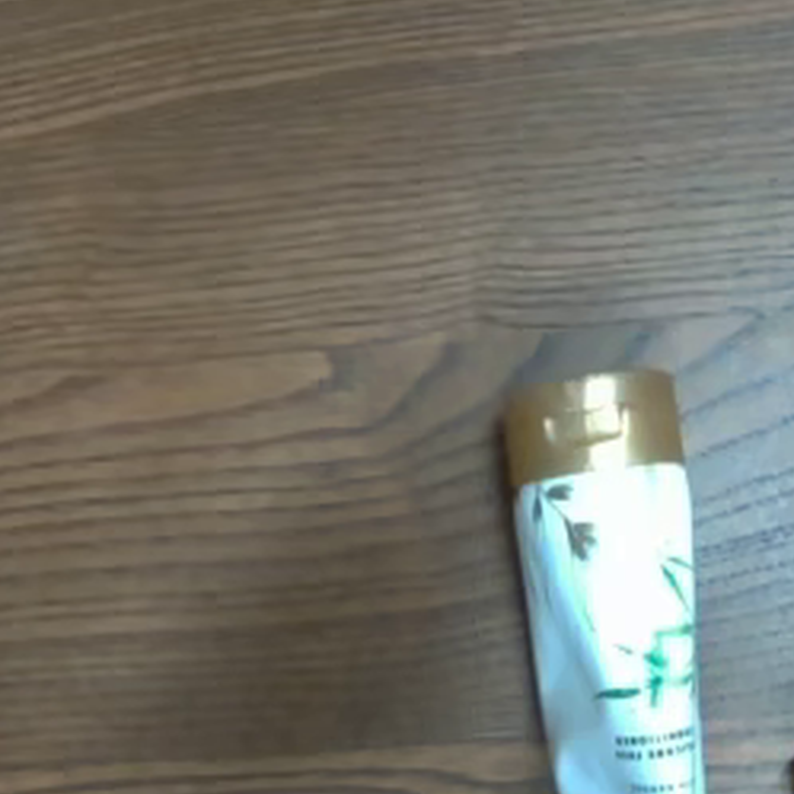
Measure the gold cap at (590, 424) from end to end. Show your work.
Real size ≈ 4.7 cm
Edge pixels: (504, 438), (677, 411)
Size in pixels = √((677 − 504)² + (438 − 411)²) = 175 px
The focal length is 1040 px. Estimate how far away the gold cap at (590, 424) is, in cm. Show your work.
Depth = focal length × real size / size in pixels = 1040 × 4.7 / 175 = 27.9 cm
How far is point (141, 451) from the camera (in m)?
0.32
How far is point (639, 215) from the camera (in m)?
0.32
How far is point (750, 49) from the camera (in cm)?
31.8
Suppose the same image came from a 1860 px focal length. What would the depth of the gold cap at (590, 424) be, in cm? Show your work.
Depth = focal length × real size / size in pixels = 1860 × 4.7 / 175 = 50.0 cm
